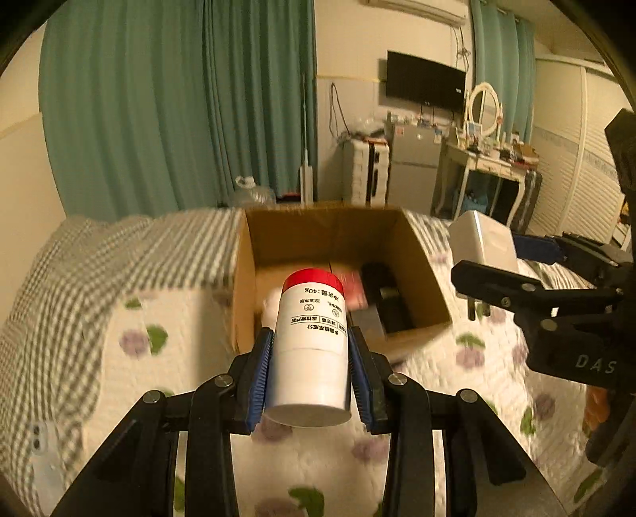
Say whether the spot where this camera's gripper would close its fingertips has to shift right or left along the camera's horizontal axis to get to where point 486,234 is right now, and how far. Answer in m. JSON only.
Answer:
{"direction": "right", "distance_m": 0.104}

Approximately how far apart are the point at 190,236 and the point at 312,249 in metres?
0.244

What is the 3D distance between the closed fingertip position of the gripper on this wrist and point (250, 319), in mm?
141

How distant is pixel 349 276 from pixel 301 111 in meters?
1.897

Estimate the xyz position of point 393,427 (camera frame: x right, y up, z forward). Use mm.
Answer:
(27, -50, 63)

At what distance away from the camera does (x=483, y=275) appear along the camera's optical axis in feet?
0.321

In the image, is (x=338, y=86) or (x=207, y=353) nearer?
(x=207, y=353)

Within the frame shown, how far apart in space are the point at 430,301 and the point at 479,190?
7.411 feet

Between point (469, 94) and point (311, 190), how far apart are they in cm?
172.6

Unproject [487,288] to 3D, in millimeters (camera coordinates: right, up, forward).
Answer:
(87, -9, 96)

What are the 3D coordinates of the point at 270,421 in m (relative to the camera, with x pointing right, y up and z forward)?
(-0.041, -0.160, 0.223)

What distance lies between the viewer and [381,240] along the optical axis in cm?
35.7

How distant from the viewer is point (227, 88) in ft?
4.997

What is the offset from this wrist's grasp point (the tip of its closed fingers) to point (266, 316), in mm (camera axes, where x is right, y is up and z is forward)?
(-47, -17, 142)

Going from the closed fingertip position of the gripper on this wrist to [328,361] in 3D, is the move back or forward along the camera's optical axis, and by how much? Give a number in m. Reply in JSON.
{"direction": "back", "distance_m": 0.041}

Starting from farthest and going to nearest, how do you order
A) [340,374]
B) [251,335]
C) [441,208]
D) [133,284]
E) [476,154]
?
[441,208], [476,154], [133,284], [251,335], [340,374]

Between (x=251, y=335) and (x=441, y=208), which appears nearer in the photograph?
(x=251, y=335)

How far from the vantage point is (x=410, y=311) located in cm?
30.4

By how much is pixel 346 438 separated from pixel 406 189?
178.4 cm

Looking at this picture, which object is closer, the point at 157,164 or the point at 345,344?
the point at 345,344

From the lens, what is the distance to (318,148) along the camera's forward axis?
1.863 metres

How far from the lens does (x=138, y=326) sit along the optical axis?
261 mm

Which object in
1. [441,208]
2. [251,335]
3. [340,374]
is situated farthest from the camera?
[441,208]

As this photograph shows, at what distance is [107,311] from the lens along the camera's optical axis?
0.838 ft

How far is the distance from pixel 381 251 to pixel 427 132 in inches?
61.61

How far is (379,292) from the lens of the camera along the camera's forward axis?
327 mm

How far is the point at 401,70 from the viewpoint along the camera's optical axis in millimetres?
1316
